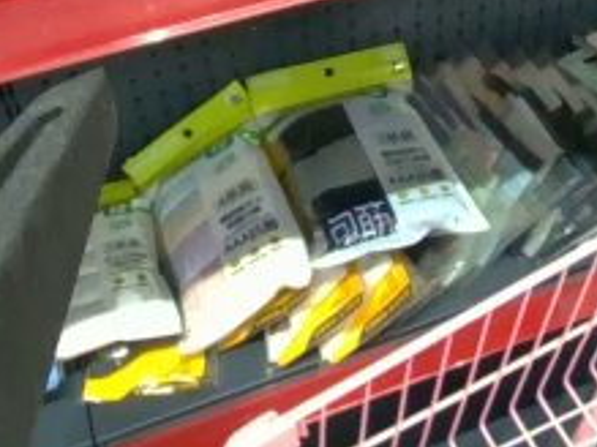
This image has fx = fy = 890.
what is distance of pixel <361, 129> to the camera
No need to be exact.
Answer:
789 millimeters
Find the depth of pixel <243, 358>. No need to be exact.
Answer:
792 millimeters
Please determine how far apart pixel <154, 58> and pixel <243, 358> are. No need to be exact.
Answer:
280 millimeters
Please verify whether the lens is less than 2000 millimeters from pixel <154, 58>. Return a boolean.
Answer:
true
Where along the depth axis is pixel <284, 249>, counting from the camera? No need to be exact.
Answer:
761 millimeters
